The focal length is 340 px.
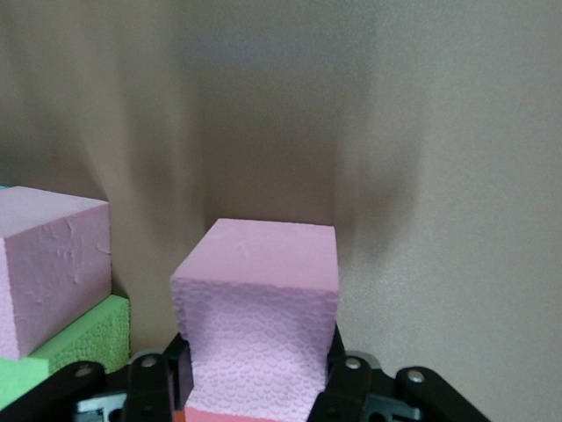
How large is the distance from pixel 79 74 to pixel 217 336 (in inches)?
5.81

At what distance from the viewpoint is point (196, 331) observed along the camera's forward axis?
0.411 feet

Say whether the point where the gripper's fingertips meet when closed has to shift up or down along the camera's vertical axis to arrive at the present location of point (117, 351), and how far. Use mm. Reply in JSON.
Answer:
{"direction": "down", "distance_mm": 20}

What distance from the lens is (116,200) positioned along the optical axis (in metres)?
0.187

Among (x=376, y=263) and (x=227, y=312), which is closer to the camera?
(x=227, y=312)

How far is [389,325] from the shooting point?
7.11 inches

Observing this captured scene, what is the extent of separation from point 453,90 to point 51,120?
0.201 m

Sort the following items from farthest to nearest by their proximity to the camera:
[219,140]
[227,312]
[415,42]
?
[219,140], [415,42], [227,312]

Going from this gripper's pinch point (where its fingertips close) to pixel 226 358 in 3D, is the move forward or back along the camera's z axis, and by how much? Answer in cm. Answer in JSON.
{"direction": "back", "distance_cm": 3.7}

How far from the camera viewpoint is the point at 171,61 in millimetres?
162

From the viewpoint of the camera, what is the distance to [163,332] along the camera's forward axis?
8.17 inches

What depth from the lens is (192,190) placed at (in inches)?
7.01

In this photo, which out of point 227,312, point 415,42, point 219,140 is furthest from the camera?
point 219,140

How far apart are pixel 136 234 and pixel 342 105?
0.427 ft

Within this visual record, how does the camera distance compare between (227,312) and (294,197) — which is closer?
(227,312)

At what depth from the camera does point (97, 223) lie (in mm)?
182

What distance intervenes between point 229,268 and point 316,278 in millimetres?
32

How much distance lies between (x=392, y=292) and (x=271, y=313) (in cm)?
8.3

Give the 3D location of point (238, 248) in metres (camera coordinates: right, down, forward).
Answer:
(-0.019, 0.014, 0.143)

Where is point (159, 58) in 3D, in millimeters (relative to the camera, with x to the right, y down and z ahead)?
(-60, -75, 162)

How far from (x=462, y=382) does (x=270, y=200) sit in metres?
0.143

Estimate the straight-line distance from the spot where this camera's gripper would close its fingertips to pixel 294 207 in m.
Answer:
0.068

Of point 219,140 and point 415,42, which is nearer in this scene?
point 415,42

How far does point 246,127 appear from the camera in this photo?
0.164m

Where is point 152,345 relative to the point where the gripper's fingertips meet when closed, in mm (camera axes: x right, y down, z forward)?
(-72, 19, 47)

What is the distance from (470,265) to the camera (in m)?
0.165

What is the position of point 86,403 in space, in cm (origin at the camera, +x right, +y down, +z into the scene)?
(-5.9, 5.6, 10.1)
